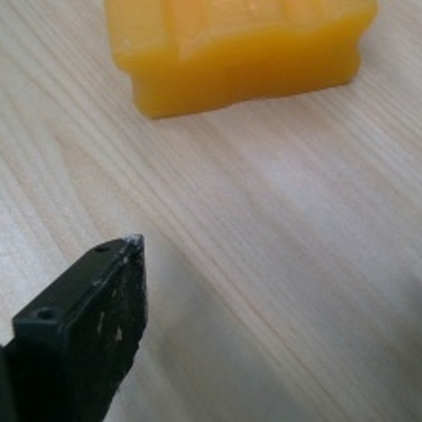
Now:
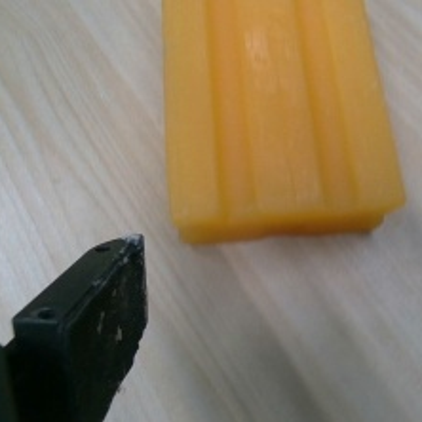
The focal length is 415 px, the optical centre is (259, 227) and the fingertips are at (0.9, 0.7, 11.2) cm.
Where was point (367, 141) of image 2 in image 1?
out of view
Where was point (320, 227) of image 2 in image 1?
[290, 71]
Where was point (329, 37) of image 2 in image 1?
out of view
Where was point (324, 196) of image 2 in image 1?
[282, 12]
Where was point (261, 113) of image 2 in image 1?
out of view
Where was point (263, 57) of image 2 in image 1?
out of view
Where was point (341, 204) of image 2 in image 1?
[303, 18]
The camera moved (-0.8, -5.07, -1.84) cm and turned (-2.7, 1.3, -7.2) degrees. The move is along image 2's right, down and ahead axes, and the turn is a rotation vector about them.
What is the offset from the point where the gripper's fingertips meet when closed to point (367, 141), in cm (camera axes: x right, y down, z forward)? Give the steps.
Same point in image 1: out of view, so can't triangulate
Estimated depth: about 13.0 cm
Right of the camera = (x - centre x) * depth / focal length = (367 - 259) * 13.0 / 415 = 3.4 cm
Down from the camera = (y - centre y) * depth / focal length = (141 - 227) * 13.0 / 415 = -2.7 cm
From the fingertips = (right, down, depth) - fingertips = (3.4, -2.7, 13.0) - (0.9, 0.7, 11.2) = (2.5, -3.4, 1.8) cm
Between the fingers? no
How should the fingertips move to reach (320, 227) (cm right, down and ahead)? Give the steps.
Same point in image 1: (290, 71)
Lens distortion: small
With the camera's turn undone = (290, 71) rotated by (2.7, -1.3, 7.2) degrees = (302, 53)
Parallax in y = 53 - 227 = -174 px
Pixels from centre = 53 - 227 = -174 px
Depth = (focal length * move down - pixels from centre * move ahead) / parallax = (415 * (-5.07) - (-174) * (-1.84)) / (-174) = (-2104.05 - 320.16) / (-174) = -2424.21 / (-174) = 13.9 cm
Right of the camera = (x - centre x) * depth / focal length = (320 - 259) * 13.9 / 415 = 2.0 cm
Down from the camera = (y - centre y) * depth / focal length = (227 - 227) * 13.9 / 415 = 0.0 cm
From the fingertips = (right, down, depth) - fingertips = (2.0, 0.0, 13.9) - (0.9, 0.7, 11.2) = (1.1, -0.7, 2.7) cm
Between the fingers? no
